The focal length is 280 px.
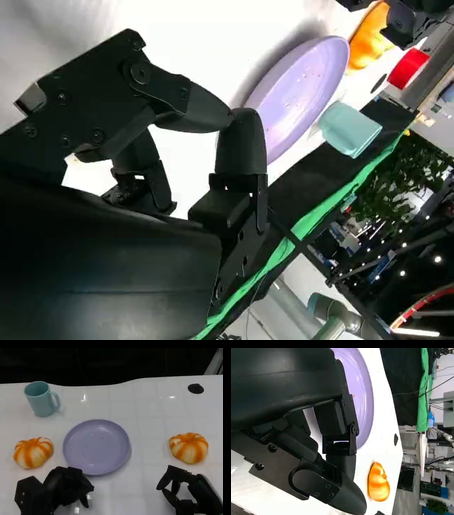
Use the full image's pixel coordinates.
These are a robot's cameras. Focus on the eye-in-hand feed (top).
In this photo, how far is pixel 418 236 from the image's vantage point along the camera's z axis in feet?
15.203

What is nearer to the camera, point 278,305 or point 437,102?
point 278,305

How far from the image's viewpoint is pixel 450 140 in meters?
2.248

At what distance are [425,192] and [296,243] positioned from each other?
13.122 ft

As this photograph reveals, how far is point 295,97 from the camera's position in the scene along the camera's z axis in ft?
1.247

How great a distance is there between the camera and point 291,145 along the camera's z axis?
1.412ft

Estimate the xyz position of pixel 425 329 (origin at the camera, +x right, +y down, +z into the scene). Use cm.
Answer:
(322.6, 255.3, 448.6)

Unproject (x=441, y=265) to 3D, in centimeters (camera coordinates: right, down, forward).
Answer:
(349.4, 152.4, 448.3)

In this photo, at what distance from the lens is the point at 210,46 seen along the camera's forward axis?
20.2cm

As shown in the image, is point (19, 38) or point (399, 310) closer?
point (19, 38)

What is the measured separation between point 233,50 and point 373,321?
2.957 ft

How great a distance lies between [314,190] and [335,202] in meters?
0.175

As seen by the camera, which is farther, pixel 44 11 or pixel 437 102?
pixel 437 102

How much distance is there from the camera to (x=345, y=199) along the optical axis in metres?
1.382

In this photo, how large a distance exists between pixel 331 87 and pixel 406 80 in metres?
0.458

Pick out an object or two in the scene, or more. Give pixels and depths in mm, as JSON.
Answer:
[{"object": "plate", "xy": [298, 92], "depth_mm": 376}]

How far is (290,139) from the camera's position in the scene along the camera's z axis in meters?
0.430

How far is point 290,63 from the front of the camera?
258 millimetres
